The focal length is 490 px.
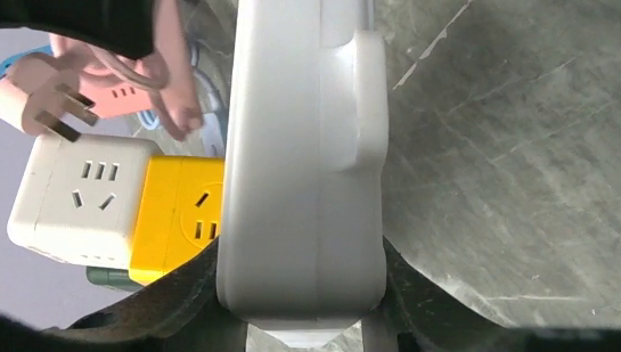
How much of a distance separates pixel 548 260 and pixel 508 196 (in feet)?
0.12

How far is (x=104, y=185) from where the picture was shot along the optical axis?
225 millimetres

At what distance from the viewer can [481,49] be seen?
228 millimetres

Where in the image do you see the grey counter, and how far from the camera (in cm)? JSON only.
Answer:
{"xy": [590, 129], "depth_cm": 19.6}

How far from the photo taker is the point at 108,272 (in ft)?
0.84

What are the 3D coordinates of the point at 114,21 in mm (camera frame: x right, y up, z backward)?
(-88, 70, -225)

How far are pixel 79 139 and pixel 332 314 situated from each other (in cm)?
18.5

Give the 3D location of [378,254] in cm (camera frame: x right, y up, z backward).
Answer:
(1.3, -1.5, -9.2)

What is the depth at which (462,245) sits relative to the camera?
27.1 cm

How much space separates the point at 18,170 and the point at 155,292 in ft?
2.19

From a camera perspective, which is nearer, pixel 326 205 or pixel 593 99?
pixel 326 205

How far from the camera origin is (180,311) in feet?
0.27

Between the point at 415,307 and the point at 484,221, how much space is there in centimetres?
18.4

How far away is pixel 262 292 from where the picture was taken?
0.293ft

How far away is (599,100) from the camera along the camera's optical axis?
0.623 feet

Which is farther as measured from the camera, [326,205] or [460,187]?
[460,187]

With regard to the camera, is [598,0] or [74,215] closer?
[598,0]

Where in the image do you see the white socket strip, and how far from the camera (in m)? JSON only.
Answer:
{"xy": [305, 129], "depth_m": 0.093}

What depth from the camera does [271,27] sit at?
10.1 centimetres
